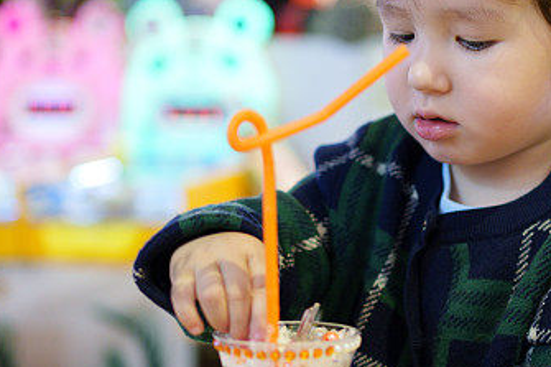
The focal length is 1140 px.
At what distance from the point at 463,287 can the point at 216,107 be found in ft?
9.24

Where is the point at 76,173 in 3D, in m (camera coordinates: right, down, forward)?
(-0.62, -0.03, 3.69)

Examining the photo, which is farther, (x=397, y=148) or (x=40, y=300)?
(x=40, y=300)

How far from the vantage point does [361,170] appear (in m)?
1.05

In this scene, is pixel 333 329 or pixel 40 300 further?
pixel 40 300

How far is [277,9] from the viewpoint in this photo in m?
5.07

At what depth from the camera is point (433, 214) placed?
0.97 m

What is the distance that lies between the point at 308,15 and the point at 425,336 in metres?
3.44

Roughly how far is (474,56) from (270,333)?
255 mm

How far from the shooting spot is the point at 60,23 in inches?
154

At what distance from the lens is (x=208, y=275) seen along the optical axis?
849mm

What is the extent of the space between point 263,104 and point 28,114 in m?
0.78

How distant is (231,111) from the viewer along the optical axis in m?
3.71

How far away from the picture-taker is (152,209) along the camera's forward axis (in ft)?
11.8

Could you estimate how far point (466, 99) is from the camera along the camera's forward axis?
0.83 metres

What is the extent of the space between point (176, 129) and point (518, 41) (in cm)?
293

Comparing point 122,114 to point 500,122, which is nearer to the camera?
point 500,122

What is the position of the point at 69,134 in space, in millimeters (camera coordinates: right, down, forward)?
(-669, -161, 3850)

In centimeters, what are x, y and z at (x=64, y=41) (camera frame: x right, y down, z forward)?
(-68, -46, 386)

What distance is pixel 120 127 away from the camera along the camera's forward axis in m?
3.90

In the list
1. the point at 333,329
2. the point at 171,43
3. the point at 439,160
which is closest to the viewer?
the point at 333,329

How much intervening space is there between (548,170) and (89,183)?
286 cm

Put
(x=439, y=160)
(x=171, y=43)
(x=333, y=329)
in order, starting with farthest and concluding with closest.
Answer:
(x=171, y=43), (x=439, y=160), (x=333, y=329)
